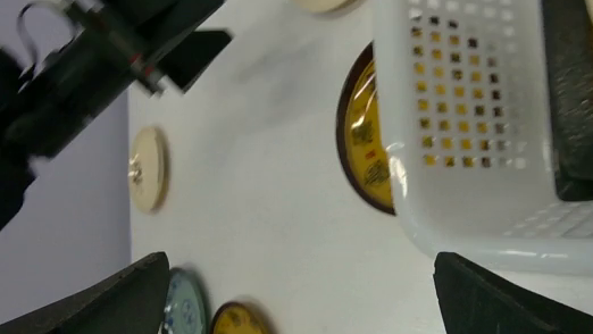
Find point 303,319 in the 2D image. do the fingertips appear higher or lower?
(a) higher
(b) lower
(a)

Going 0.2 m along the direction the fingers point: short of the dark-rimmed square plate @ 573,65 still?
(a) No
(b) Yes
(a)

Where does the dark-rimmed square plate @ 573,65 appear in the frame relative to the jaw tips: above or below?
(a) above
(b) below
(a)

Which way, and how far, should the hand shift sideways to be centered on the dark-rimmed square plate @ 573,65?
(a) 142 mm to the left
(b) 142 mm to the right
(b)

